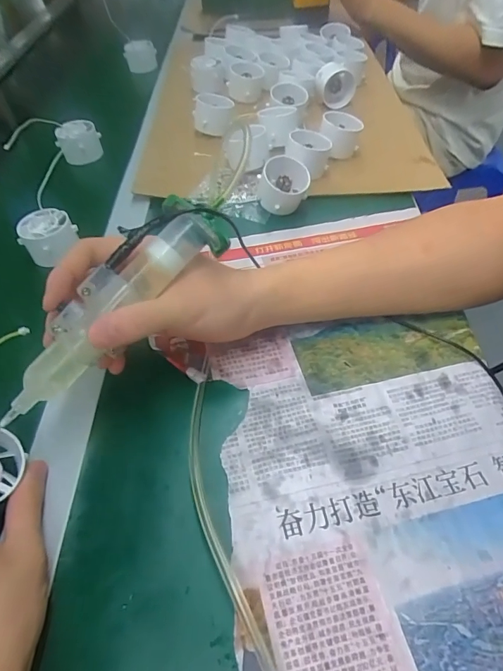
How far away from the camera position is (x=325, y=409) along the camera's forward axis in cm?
31.0

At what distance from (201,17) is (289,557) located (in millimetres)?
1018

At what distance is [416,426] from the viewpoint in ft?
0.990

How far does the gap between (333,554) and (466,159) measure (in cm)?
103.3

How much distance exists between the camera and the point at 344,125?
509 millimetres

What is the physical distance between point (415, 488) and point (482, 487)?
0.042 m

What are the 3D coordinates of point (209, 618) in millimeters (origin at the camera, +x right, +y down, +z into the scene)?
(-23, 156, 234)

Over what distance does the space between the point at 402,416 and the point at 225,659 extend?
0.612ft

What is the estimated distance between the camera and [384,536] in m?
0.256

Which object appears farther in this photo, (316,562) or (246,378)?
(246,378)

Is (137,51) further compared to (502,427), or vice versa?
(137,51)

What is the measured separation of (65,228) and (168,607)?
0.349 m

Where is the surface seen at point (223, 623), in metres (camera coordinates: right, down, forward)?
(-0.015, 0.157, 0.231)

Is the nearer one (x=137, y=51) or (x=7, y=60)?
(x=137, y=51)

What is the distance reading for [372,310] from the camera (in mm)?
343

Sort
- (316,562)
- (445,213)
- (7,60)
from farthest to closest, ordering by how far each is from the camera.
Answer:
(7,60), (445,213), (316,562)

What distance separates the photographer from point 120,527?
0.263 meters

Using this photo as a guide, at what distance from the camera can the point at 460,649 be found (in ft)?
0.724

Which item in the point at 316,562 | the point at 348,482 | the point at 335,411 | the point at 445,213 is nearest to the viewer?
the point at 316,562

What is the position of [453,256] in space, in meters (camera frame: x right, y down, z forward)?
(0.155, -0.060, 0.325)

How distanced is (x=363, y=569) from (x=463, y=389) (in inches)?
6.04

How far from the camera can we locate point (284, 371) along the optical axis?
333mm

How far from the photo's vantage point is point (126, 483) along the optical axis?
27.9 cm
